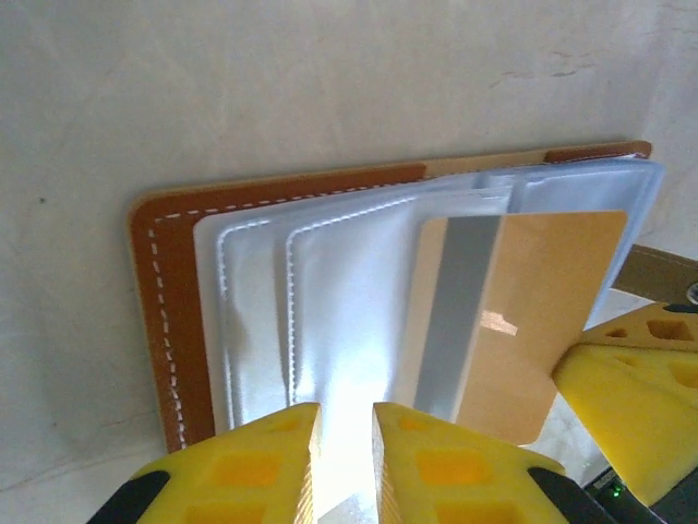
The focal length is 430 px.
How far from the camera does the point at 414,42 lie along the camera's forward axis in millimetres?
79

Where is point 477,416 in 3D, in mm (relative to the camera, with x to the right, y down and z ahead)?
(42, 48, 133)

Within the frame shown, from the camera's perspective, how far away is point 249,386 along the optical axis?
9.0 centimetres

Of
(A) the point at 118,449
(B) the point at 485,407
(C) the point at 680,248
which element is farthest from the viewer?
(C) the point at 680,248

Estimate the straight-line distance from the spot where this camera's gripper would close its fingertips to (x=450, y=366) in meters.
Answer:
0.042

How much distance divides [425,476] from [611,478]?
0.505 metres

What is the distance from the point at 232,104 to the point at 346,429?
0.087 meters

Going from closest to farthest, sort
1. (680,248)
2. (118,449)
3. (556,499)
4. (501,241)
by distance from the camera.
(556,499) < (118,449) < (501,241) < (680,248)

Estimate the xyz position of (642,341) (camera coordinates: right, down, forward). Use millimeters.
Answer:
(85, 22, 121)

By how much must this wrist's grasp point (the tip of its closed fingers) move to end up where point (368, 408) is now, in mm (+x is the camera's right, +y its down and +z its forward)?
(6, 4, 24)

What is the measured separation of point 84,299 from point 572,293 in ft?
0.366

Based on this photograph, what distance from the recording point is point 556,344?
4.81 inches

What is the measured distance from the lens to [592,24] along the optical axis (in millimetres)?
104

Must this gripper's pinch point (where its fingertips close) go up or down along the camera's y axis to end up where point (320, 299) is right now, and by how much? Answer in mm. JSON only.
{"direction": "up", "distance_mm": 28}

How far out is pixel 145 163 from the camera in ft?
0.206

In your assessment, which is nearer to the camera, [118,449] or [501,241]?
[118,449]

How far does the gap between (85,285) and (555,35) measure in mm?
110

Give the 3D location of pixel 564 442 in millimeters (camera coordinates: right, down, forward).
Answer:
(151, 122, 290)

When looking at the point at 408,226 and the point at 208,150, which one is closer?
the point at 208,150

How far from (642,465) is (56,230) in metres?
0.139

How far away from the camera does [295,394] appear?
0.320 ft

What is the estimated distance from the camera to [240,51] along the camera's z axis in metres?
0.063

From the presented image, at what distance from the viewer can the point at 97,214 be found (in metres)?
0.062

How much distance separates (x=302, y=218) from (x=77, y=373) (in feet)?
0.153

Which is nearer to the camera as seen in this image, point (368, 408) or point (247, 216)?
point (247, 216)

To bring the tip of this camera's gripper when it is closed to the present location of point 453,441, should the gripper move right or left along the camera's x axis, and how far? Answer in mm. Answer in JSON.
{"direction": "right", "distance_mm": 18}

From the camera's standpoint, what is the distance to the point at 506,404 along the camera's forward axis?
5.19 inches
